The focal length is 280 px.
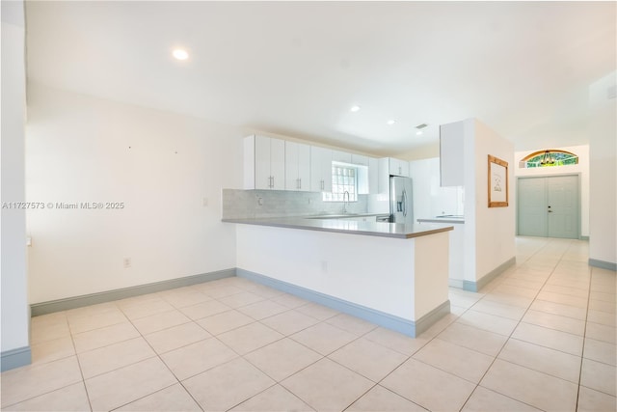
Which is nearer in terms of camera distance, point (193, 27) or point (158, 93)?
point (193, 27)

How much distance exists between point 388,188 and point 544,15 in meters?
3.89

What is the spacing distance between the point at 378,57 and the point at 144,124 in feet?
9.47

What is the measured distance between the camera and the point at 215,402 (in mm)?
1558

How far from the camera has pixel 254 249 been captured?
406cm

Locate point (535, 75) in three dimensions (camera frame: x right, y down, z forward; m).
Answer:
(3.18, -1.82, 3.95)

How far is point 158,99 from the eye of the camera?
11.1ft

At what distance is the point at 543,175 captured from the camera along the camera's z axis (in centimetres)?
836

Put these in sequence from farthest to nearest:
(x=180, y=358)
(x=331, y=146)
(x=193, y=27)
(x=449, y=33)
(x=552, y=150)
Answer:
(x=552, y=150) → (x=331, y=146) → (x=449, y=33) → (x=193, y=27) → (x=180, y=358)

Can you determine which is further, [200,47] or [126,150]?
[126,150]

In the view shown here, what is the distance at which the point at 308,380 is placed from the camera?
1743 millimetres

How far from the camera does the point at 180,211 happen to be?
3.78 metres

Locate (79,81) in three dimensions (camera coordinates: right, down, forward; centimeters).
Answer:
(-231, -126, 285)

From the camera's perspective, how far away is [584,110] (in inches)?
221

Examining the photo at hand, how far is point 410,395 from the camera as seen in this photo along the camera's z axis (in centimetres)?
160

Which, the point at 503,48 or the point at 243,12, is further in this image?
the point at 503,48

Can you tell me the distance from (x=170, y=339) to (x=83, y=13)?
2602mm

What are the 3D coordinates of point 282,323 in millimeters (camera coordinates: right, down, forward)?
(-236, 1084, 2598)

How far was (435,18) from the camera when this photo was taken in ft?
8.57

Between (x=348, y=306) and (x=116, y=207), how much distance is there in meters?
2.83

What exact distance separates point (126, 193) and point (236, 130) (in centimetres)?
179

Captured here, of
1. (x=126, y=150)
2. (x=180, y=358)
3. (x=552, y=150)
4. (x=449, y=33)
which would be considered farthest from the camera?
(x=552, y=150)

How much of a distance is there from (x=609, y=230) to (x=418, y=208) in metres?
3.16
